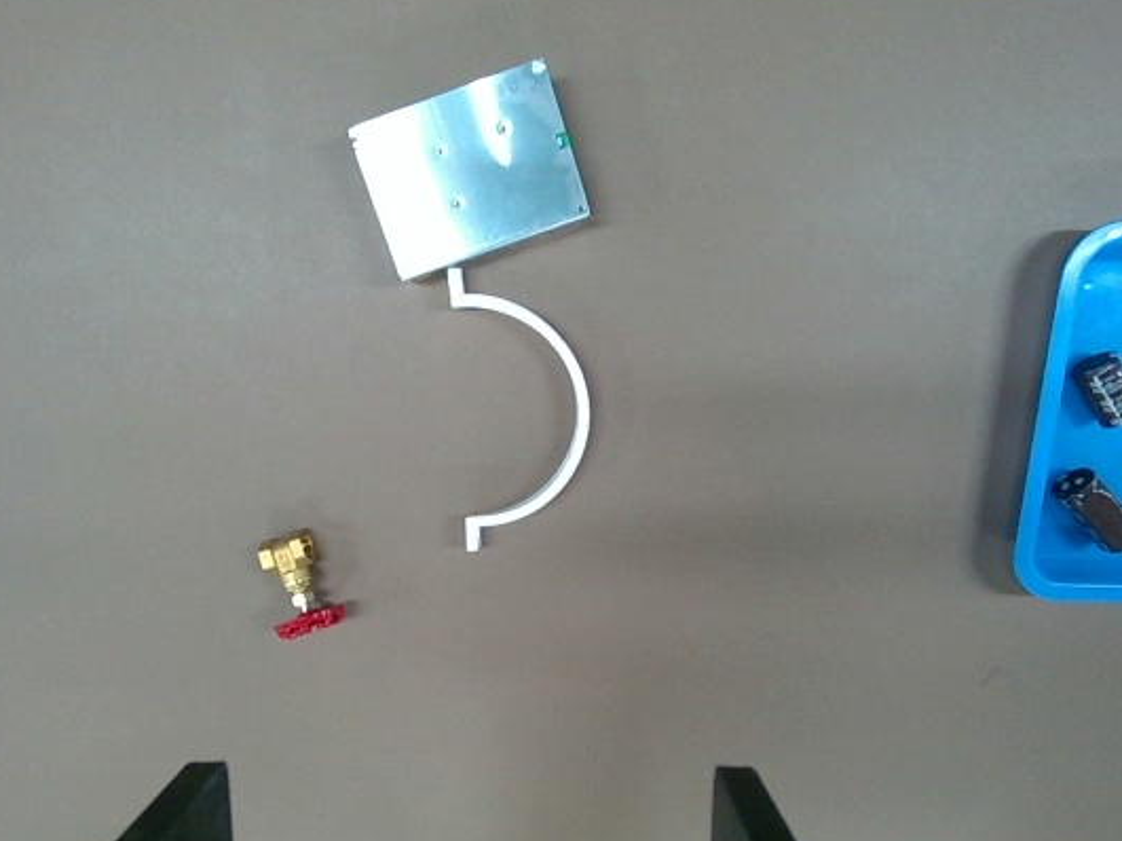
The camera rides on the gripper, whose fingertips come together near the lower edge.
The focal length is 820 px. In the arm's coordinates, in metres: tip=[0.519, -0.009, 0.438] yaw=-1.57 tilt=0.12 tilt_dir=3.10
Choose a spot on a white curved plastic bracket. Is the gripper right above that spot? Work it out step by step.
White curved plastic bracket: pixel (461, 301)
Spot straight below the gripper: (510, 463)
Error right in the picture ~ -0.029 m
Error up in the picture ~ 0.116 m
Picture right, in the arm's axes = (cos(yaw), sin(yaw)) = (cos(-1.57), sin(-1.57)) = (0.001, -1.000)
Picture up, in the arm's axes = (-sin(yaw), cos(yaw)) = (1.000, 0.001)
Move = error right * picture right + error up * picture up = -0.029 * (0.001, -1.000) + 0.116 * (1.000, 0.001) = (0.116, 0.029) m
Target = tip + move = (0.519, -0.009) + (0.116, 0.029) = (0.635, 0.020) m
Distance to move = sqrt(0.116**2 + 0.029**2) = 0.120 m
Lined up (within 0.02 m)? 0.120 >= 0.02, so no
